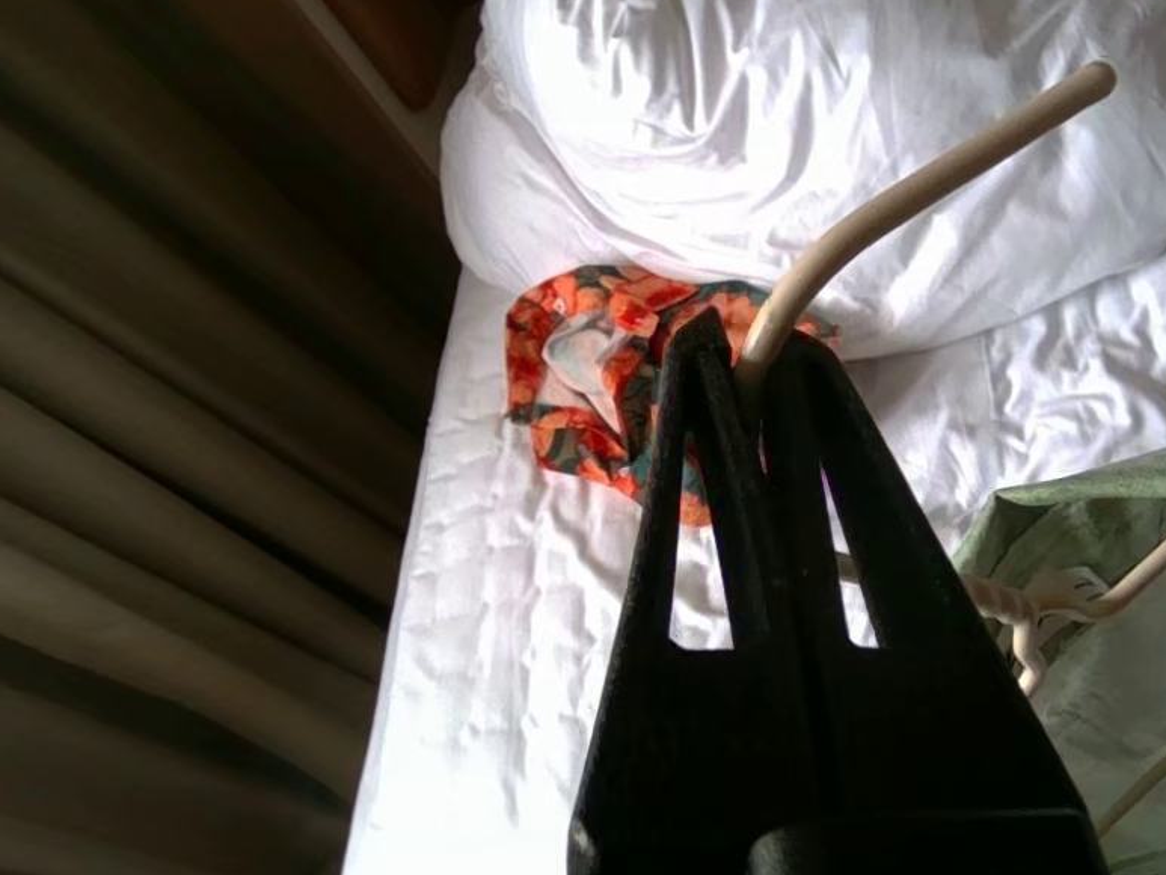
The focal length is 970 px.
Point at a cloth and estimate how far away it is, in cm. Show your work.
Pixel: (592, 325)
Edges: (548, 468), (654, 275)
Size in the image = √((654 - 548)² + (468 - 275)²) = 220 px
True size ≈ 24.1 cm
Distance from the camera = focal length · true size / size in the image = 970 · 24.1 / 220 = 106.3 cm
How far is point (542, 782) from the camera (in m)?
0.858
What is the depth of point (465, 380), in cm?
125.8
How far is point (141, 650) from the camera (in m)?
1.384
